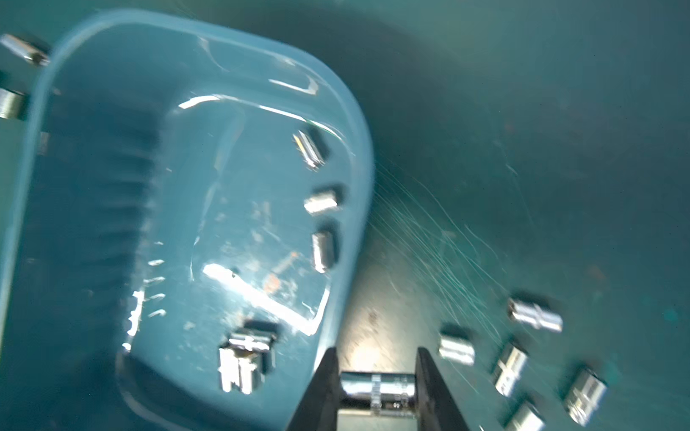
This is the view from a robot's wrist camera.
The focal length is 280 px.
The surface at (397, 357) sits 18.3 centimeters from the camera.
The camera sees the surface at (81, 309) at a depth of 18.2 centimeters.
Going straight from the surface at (55, 363) to the surface at (252, 255) covers 11.7 centimeters.
The estimated depth of the surface at (252, 255) from the camera is 19.6 centimeters.
Measured in 3D, the distance from the surface at (81, 309) to the surface at (511, 138) is 27.5 centimeters.
The camera is separated from the surface at (433, 98) by 17.1 centimeters.
